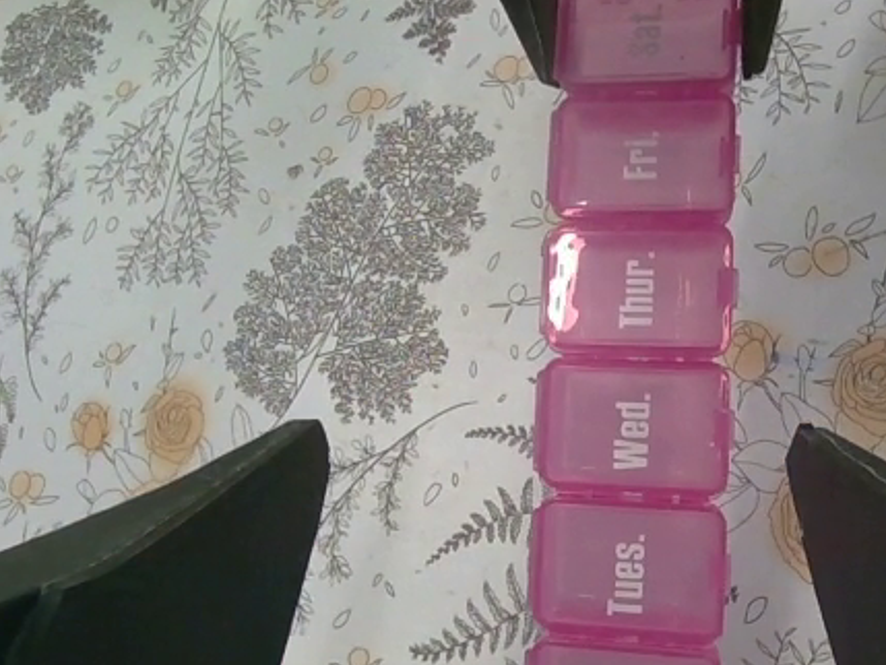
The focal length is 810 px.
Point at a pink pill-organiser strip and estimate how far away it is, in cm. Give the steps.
Position in the image: (639, 286)
Edge pixels: (537, 398), (727, 406)
Size in pixels = √((727 − 537)² + (406 − 398)²) = 190 px
Physical size ≈ 3.9 cm
Depth = focal length × physical size / size in pixels = 810 × 3.9 / 190 = 16.6 cm
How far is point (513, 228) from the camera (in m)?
0.28
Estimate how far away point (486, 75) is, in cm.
29.8
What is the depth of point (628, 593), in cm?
15.5
